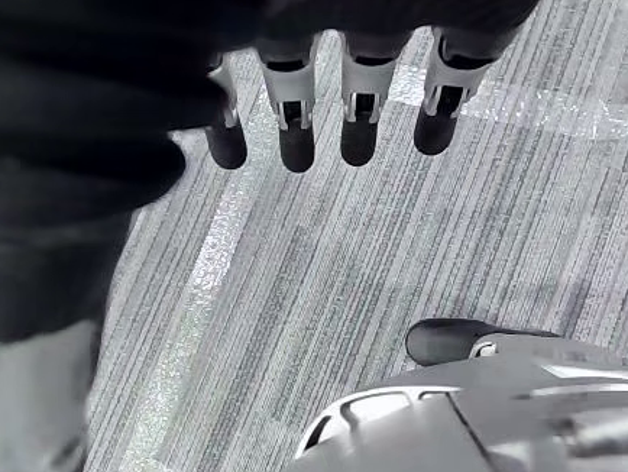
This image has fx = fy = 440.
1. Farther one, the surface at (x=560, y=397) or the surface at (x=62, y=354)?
The surface at (x=560, y=397).
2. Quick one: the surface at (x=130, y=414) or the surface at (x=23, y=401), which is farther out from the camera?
The surface at (x=130, y=414).
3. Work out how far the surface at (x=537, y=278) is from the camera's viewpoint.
0.537m.
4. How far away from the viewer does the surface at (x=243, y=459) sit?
0.566m.
